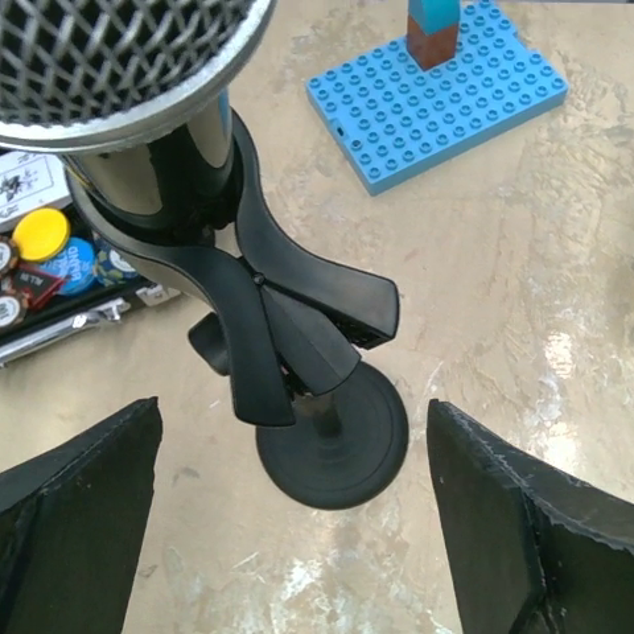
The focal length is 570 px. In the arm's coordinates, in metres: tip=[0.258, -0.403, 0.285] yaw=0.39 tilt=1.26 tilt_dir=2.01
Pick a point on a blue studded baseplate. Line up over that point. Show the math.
Blue studded baseplate: pixel (410, 115)
Going straight down, the gripper lands at: (366, 512)
Error right in the image ≈ 0.048 m
Error up in the image ≈ 0.320 m
Image right, in the arm's axes = (cos(yaw), sin(yaw)) = (cos(0.39), sin(0.39)) = (0.925, 0.380)
Image up, in the arm's axes = (-sin(yaw), cos(yaw)) = (-0.380, 0.925)
Move = error right × image right + error up × image up = 0.048 × (0.925, 0.380) + 0.320 × (-0.380, 0.925) = (-0.077, 0.314) m
New position = tip + move = (0.258, -0.403) + (-0.077, 0.314) = (0.181, -0.089) m
Distance to move = √((-0.077)² + 0.314²) = 0.323 m
Already lined up (within 0.02 m)? 0.323 ≥ 0.02, so no
